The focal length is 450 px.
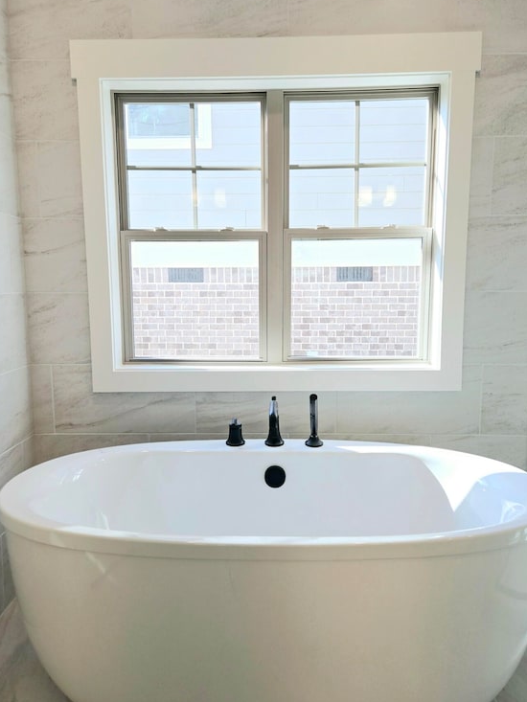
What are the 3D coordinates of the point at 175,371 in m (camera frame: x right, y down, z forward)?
(-0.40, 0.09, 2.05)

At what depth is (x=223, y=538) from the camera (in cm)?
108

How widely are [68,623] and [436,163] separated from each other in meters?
2.18

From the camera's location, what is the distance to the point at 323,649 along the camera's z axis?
1082 mm

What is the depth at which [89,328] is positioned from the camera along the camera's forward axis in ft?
6.71

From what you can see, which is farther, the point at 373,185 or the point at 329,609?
the point at 373,185

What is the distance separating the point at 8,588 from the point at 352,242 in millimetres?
2100

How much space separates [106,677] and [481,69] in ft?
8.19

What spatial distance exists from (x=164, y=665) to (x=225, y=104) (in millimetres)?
2128

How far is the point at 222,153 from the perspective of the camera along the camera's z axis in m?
2.09

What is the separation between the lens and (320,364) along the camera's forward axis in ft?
6.98

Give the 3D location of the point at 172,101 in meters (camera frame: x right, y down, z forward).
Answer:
(-0.41, -1.14, 2.06)

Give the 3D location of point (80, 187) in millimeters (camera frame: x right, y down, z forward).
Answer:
(-795, -712, 1963)

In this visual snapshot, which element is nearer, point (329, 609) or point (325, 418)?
point (329, 609)

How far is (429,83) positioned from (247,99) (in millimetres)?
805

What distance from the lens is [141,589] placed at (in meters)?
1.11

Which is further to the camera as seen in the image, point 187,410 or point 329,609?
point 187,410

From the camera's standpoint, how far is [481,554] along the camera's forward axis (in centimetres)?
109

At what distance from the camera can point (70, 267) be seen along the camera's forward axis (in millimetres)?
2011

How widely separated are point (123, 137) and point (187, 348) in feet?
3.34

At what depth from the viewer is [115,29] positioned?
6.14ft
